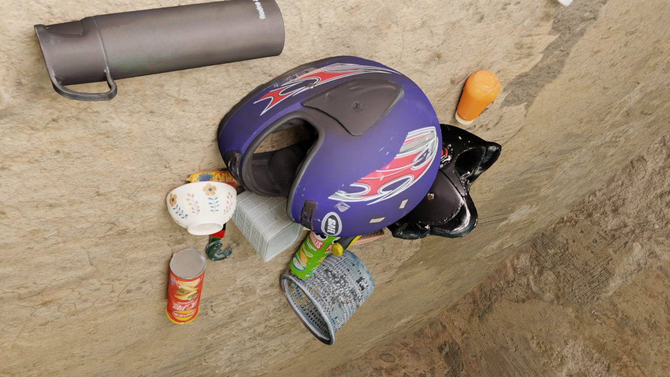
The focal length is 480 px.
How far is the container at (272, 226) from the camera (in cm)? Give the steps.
Edges: (244, 191), (288, 247)
Actual size parallel to the image plane ≈ 13.1 cm
Size in the image = sqrt((288 - 244)^2 + (247 - 191)^2) = 71 px
Distance from the camera = focal length * actual size / size in the image = 480 * 13.1 / 71 = 88.6 cm
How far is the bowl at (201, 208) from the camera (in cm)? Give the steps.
Edges: (166, 203), (236, 203)
Actual size parallel to the image plane ≈ 11.6 cm
Size in the image = 236 - 166 = 70 px
Distance from the camera = focal length * actual size / size in the image = 480 * 11.6 / 70 = 79.5 cm
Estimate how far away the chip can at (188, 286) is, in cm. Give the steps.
Edges: (189, 248), (179, 324)
Actual size parallel to the image plane ≈ 16.0 cm
Size in the image = sqrt((189 - 179)^2 + (324 - 248)^2) = 77 px
Distance from the camera = focal length * actual size / size in the image = 480 * 16.0 / 77 = 99.7 cm
